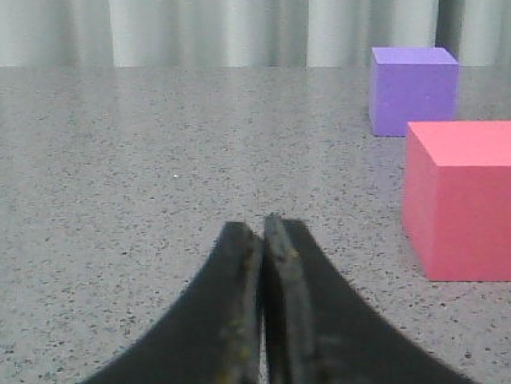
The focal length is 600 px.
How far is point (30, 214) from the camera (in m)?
0.363
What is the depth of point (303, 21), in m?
0.718
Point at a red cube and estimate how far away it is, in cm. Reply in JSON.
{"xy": [487, 184], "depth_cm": 27.5}
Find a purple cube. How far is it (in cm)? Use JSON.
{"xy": [413, 84], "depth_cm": 46.3}
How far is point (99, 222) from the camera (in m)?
0.352
